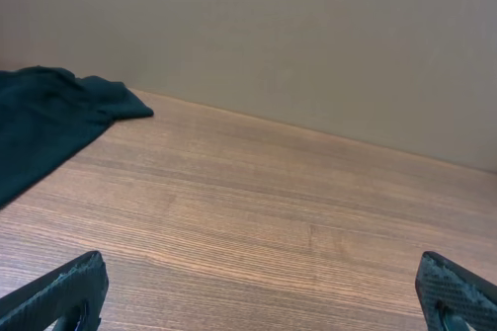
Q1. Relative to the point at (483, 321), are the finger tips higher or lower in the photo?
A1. higher

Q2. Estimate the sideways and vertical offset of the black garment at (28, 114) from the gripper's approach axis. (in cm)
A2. 30.1 centimeters to the left, then 6.0 centimeters down

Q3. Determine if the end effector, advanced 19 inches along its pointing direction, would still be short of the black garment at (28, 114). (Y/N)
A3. N

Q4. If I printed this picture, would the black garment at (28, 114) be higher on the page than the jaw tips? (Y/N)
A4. Y

